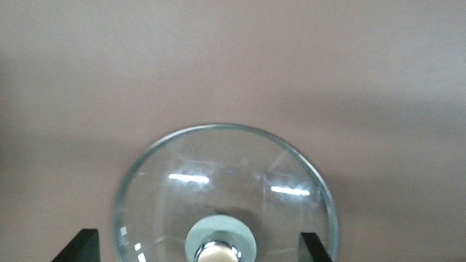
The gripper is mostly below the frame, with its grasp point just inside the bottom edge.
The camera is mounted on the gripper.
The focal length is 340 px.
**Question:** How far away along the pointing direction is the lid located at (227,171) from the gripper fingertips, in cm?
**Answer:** I'd say 18.7 cm.

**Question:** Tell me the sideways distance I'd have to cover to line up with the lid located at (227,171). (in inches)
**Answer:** 0.7 in right, more or less.

